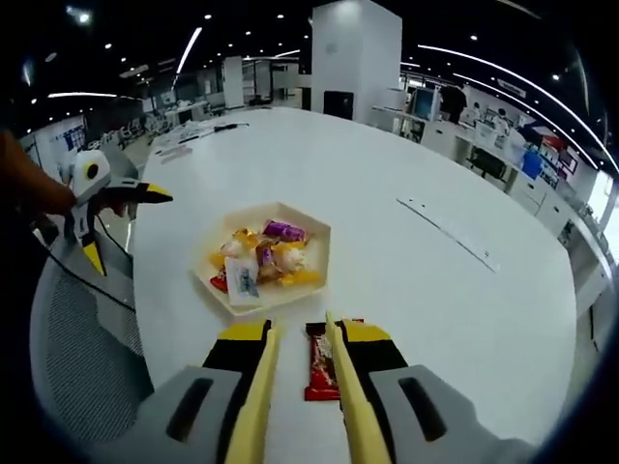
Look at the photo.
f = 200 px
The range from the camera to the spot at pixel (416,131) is 277.6 cm.
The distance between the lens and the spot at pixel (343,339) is 8.2 cm.
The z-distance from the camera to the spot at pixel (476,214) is 43.2 cm.
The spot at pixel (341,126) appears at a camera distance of 101.9 cm.
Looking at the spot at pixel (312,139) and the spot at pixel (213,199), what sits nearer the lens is the spot at pixel (213,199).
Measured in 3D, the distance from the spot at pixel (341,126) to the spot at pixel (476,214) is 84.9 cm.
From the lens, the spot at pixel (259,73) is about 479.5 cm away.
